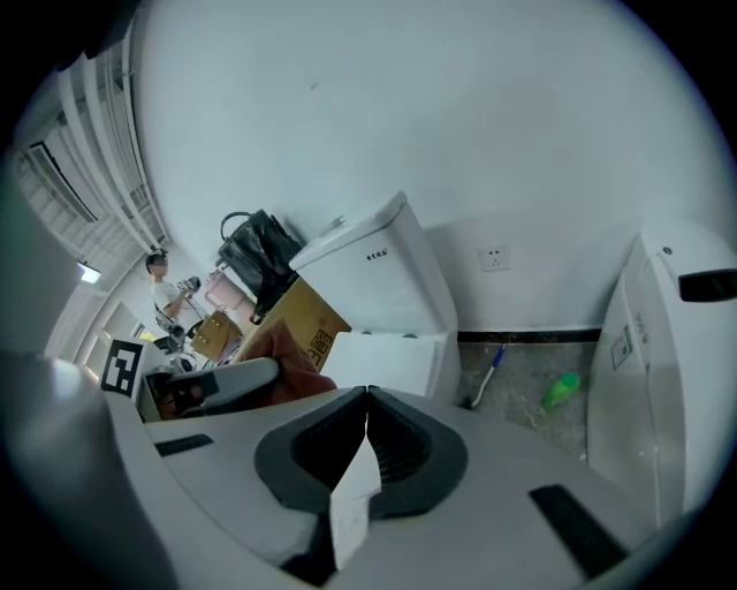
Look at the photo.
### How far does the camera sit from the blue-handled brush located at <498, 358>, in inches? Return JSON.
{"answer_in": 23.8}

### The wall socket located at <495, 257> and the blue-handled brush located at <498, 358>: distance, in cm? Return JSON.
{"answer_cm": 45.2}

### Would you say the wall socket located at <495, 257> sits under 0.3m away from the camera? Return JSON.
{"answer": false}

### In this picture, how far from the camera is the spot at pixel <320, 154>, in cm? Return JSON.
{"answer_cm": 38.7}

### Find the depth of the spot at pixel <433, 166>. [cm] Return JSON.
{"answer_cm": 31.7}

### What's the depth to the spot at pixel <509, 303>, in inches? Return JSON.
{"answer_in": 19.2}

